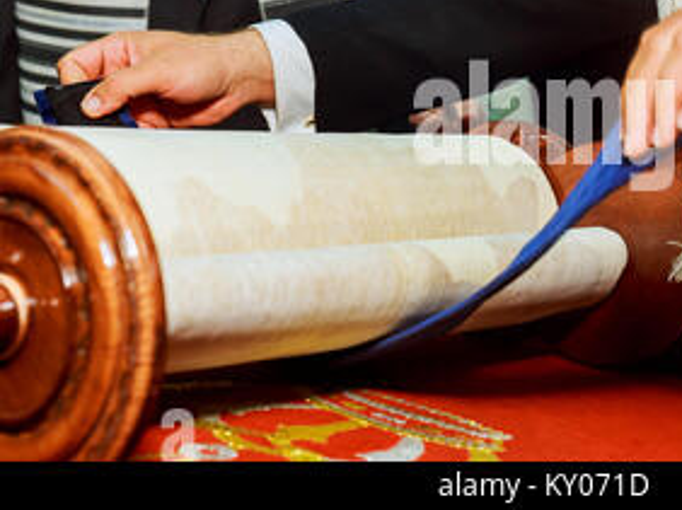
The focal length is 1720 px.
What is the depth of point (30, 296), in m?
0.871
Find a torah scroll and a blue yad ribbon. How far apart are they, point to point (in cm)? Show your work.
Torah scroll: at (344, 238), depth ≈ 100.1 cm
Blue yad ribbon: at (523, 262), depth ≈ 91.0 cm
Offset across the image ≈ 10.6 cm
Depth offset = 100.1 − 91.0 = 9.1 cm
Total distance = √(offset across the image² + depth offset²) = √(10.6² + 9.1²) = 14.0 cm
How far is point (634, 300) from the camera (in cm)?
115.3
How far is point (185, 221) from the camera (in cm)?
92.2
